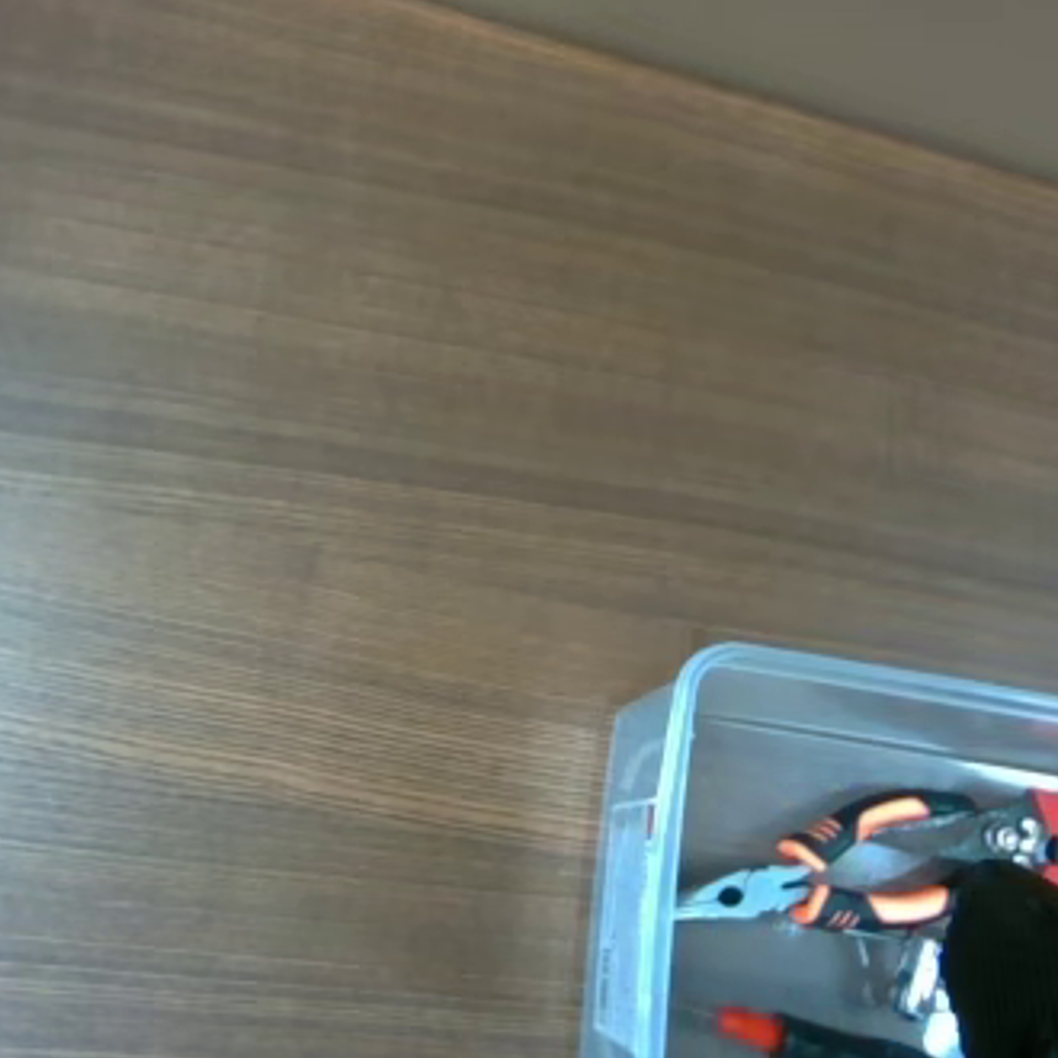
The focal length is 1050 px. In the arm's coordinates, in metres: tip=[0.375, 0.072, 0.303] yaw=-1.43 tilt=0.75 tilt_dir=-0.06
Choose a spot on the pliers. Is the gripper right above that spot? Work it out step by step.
Pliers: pixel (928, 822)
Where the gripper would land: (309, 848)
Gap right in the image ≈ 0.253 m
Gap up in the image ≈ 0.013 m
Image right, in the arm's axes = (cos(yaw), sin(yaw)) = (cos(-1.43), sin(-1.43)) = (0.140, -0.990)
Image up, in the arm's axes = (-sin(yaw), cos(yaw)) = (0.990, 0.140)
Move = gap right · image right + gap up · image up = 0.253 · (0.140, -0.990) + 0.013 · (0.990, 0.140) = (0.048, -0.249) m
Goal = tip + move = (0.375, 0.072) + (0.048, -0.249) = (0.423, -0.177) m
Length of the move = √(0.048² + (-0.249)²) = 0.254 m
Lined up (within 0.02 m)? 0.254 ≥ 0.02, so no
